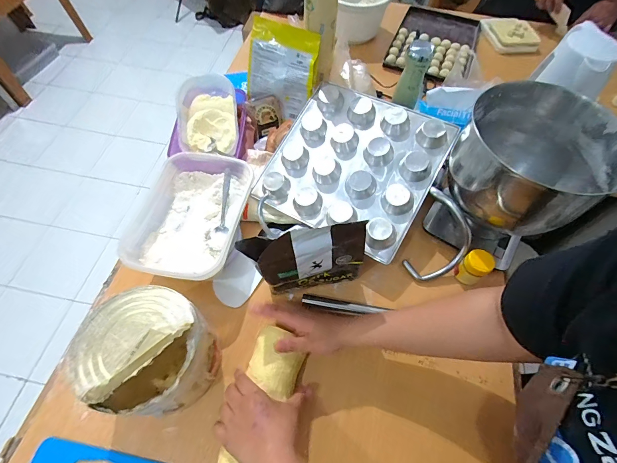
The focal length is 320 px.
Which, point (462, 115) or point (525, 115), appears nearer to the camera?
point (525, 115)

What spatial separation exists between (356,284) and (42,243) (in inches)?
57.47

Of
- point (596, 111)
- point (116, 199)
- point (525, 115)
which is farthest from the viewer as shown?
point (116, 199)

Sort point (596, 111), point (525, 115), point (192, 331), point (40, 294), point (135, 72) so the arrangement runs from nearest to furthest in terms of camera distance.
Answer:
point (192, 331)
point (596, 111)
point (525, 115)
point (40, 294)
point (135, 72)

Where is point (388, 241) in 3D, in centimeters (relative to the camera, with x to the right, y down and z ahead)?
(13.7, 1.7, 54.3)

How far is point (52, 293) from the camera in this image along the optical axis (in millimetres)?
1264

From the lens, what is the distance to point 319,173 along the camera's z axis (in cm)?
59.6

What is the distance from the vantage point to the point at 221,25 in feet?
6.990

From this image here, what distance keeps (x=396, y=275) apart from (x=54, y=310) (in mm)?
1346

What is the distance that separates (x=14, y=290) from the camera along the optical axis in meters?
1.256

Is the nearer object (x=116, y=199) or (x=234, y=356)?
(x=234, y=356)

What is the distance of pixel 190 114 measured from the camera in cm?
71.4

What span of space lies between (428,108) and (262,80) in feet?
1.200

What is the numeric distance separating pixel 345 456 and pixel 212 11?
8.448 feet

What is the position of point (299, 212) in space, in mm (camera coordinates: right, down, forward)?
(-16, -36, 593)

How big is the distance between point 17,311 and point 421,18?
1.801 m

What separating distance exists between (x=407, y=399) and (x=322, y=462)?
0.504 ft

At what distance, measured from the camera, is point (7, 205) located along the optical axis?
4.638 ft

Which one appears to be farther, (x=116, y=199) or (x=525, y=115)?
(x=116, y=199)

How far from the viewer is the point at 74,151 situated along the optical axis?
1547 mm

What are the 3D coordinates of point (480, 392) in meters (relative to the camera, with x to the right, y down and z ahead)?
(0.269, 0.251, 0.495)

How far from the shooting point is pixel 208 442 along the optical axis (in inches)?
17.76

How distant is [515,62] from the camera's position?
0.987 metres
